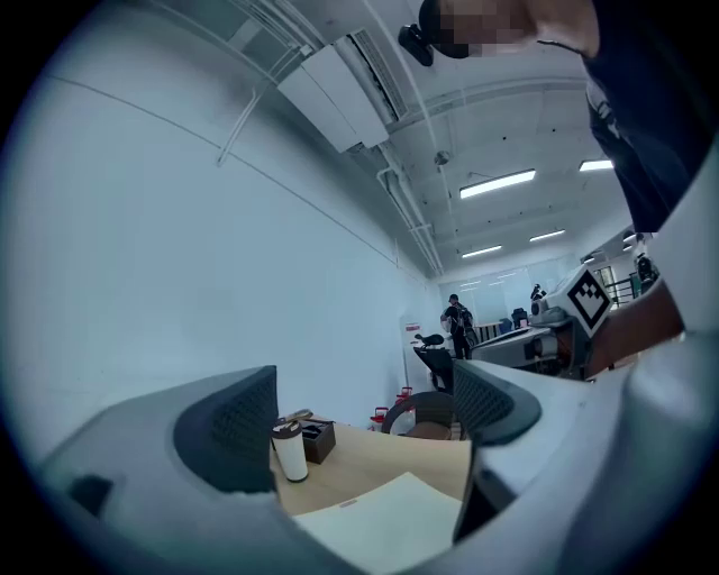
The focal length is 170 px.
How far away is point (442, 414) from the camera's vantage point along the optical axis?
907 mm

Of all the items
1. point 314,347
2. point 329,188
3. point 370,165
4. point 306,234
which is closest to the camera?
point 314,347

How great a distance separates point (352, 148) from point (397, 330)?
2.402 meters

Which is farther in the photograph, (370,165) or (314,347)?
(370,165)

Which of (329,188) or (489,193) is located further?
(489,193)

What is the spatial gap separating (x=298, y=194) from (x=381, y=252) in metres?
1.464

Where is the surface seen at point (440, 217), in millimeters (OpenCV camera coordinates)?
(2050, -1803, 4116)

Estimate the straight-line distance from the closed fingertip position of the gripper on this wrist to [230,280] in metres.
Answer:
0.830

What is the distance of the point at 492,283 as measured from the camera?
440.5 cm

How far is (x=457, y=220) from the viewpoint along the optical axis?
4090 mm

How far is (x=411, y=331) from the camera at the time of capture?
7.662 feet

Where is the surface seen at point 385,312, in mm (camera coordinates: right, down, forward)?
(275, 353, 2095)

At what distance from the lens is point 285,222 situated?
1005 millimetres

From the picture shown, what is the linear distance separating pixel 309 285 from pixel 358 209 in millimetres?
1379

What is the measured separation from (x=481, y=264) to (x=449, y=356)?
14.707ft

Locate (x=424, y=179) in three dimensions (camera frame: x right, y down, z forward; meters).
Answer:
(1.174, -2.070, 2.897)

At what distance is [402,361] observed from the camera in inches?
90.55

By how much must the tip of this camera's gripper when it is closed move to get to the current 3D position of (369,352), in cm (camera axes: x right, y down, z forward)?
(4.1, 60.2, 146.6)

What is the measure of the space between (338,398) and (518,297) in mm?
5522

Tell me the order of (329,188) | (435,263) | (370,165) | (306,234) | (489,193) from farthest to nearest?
(435,263) → (489,193) → (370,165) → (329,188) → (306,234)

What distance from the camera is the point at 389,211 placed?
325.5 cm

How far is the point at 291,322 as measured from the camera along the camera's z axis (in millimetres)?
917

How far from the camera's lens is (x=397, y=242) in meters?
3.208

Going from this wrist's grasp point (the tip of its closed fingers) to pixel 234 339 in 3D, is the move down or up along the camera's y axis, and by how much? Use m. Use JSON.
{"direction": "down", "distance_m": 0.190}

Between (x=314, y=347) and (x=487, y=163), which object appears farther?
(x=487, y=163)

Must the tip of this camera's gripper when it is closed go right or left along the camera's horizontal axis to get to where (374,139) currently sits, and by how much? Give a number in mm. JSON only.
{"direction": "right", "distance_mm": 97}

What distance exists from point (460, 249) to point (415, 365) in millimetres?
4337
